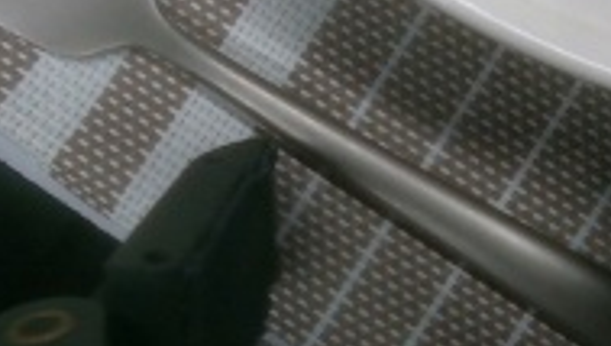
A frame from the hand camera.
**Question:** What's the depth of the surface at 121,92 in this frame? No need to be exact.
**Answer:** The camera is 134 millimetres from the surface at 121,92.

**Question:** which one closer to camera, the surface at 208,247 or the striped placemat at 399,124?
**Answer:** Going with the surface at 208,247.

**Question:** Next, the distance between the surface at 98,150 and the striped placemat at 399,124. No need to be exact.
**Answer:** It's about 55 millimetres.

**Question:** The surface at 98,127 — depth? No need to be exact.
**Answer:** About 135 millimetres.

**Question:** Work out how far the surface at 392,247 is from the camera's viewpoint. No need to be exact.
**Answer:** 129 millimetres.

**Question:** Camera distance of the surface at 98,150? No need to be exact.
**Answer:** Looks like 135 millimetres.

**Question:** what is distance of the surface at 234,224 to the camera
No need to be exact.
**Answer:** 84 millimetres from the camera.

